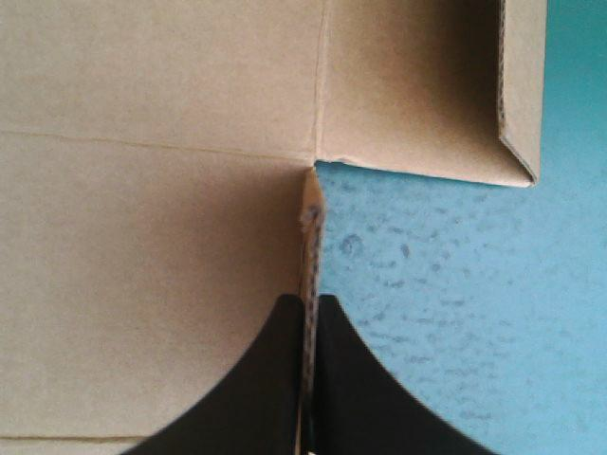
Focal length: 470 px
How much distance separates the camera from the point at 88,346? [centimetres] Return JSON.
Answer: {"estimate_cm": 16.8}
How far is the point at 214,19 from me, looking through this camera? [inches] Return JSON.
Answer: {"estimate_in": 6.8}
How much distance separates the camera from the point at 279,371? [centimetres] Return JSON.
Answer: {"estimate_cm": 8.3}
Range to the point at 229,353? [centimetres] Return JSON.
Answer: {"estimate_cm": 17.9}
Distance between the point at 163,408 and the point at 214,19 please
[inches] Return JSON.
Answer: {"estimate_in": 5.7}
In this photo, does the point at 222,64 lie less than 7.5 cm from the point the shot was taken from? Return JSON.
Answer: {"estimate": false}
